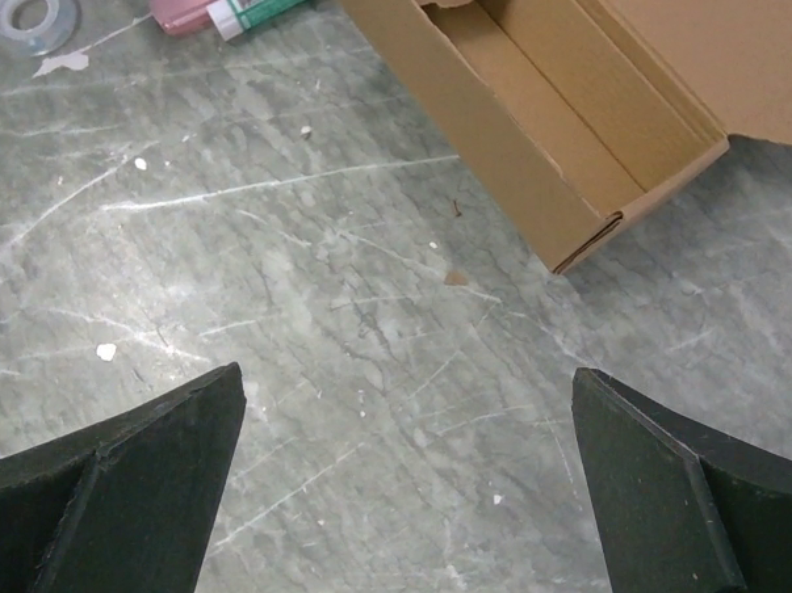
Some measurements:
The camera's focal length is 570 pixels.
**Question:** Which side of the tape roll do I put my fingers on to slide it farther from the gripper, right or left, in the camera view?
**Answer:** right

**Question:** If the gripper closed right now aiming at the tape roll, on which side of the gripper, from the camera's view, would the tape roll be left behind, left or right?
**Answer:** left

